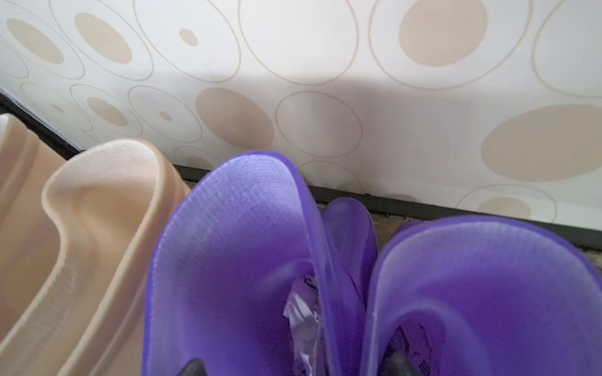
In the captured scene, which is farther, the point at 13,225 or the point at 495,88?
the point at 495,88

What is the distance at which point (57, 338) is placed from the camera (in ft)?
0.396

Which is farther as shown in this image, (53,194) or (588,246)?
(588,246)

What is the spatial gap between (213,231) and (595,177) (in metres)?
0.364

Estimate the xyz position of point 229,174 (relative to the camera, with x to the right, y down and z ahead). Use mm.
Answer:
(-29, -5, 119)

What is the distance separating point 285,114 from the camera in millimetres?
347

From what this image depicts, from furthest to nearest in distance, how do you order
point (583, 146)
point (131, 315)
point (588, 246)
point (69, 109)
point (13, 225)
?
point (69, 109)
point (588, 246)
point (583, 146)
point (13, 225)
point (131, 315)

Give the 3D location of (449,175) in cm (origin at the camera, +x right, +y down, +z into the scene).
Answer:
(17.5, -1.3, 35.4)

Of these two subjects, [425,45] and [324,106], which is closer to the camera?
[425,45]

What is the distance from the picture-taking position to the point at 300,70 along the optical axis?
0.948ft

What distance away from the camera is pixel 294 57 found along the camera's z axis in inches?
10.92

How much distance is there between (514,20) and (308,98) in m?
0.175

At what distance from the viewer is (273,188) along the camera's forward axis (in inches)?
4.79

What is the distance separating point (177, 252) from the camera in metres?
0.111

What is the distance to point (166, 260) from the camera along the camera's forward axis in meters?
0.107

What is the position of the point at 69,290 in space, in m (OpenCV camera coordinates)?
(-0.097, 0.040, 0.120)

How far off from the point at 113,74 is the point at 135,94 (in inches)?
1.24

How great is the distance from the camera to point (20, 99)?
1.639ft

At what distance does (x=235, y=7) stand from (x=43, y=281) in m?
0.230

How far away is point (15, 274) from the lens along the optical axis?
16.2cm

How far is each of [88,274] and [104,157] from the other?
0.168ft

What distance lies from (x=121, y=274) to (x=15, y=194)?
119mm

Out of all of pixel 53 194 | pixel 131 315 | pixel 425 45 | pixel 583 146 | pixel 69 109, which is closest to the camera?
pixel 131 315
